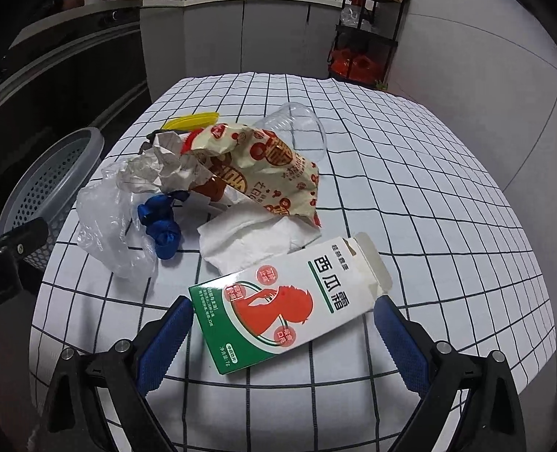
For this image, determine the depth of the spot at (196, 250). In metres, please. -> Roughly 0.165 m.
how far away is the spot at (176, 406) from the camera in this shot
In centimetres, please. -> Roughly 9.3 cm.
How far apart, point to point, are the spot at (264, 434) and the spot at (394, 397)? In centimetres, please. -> Roughly 8.7 cm.
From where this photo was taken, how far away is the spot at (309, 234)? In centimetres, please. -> Roughly 17.6 cm.
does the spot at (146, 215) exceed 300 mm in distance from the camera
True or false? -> False.
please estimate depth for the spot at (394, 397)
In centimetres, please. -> Roughly 10.1 cm.
